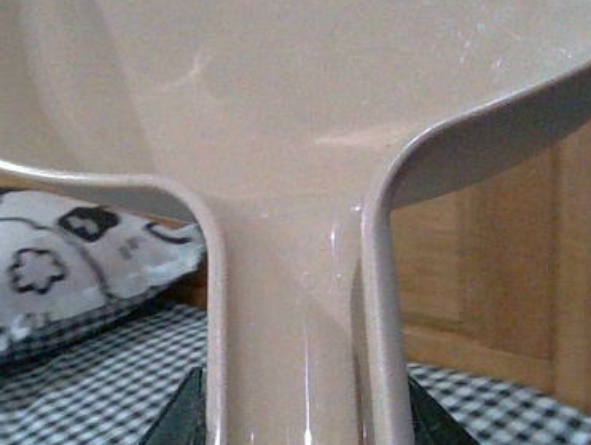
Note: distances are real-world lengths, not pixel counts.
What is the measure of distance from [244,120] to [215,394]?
0.119 m

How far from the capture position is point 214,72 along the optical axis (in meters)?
0.201

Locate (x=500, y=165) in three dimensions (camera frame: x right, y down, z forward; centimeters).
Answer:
(3.8, -1.1, 12.3)

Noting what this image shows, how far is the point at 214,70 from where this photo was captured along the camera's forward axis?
0.659ft

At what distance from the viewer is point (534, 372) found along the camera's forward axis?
2.039 ft

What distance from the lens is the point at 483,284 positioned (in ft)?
2.101

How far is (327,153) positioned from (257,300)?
0.086 metres

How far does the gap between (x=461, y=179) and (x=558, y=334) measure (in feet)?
1.759

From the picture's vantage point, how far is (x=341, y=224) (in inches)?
4.18

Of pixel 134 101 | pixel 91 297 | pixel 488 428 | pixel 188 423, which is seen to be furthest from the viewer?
pixel 91 297

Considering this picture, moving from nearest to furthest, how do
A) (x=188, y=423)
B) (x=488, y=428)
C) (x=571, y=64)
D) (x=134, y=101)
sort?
(x=188, y=423) → (x=571, y=64) → (x=134, y=101) → (x=488, y=428)

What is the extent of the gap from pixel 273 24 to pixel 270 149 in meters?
0.042

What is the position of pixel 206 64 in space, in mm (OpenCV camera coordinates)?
(-29, -50, 203)

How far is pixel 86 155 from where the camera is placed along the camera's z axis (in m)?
0.197

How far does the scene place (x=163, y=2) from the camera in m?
0.214

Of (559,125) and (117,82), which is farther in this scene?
(117,82)

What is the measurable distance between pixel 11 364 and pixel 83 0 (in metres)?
0.622

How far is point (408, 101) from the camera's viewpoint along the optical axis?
17.6cm

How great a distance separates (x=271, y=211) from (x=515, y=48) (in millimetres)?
96

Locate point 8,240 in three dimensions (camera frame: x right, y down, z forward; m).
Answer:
(-0.355, 0.021, 0.758)

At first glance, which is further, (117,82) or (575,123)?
(117,82)

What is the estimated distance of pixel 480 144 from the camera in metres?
0.109

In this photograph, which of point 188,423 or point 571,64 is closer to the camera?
point 188,423
